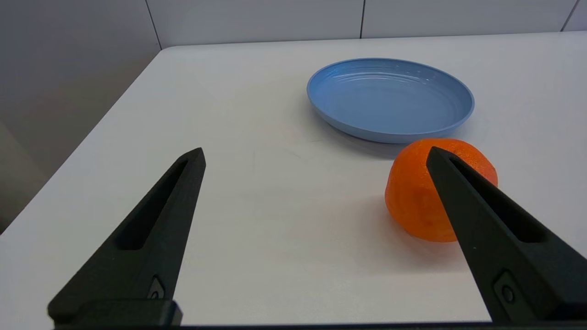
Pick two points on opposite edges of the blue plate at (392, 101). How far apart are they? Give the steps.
Actual size ≈ 19.4 cm
Opposite edges: (307, 91), (472, 110)
Size in the image = sqrt((472 - 307)^2 + (110 - 91)^2) = 166 px
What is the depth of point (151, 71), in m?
0.503
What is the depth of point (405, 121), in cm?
35.7
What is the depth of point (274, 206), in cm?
26.8
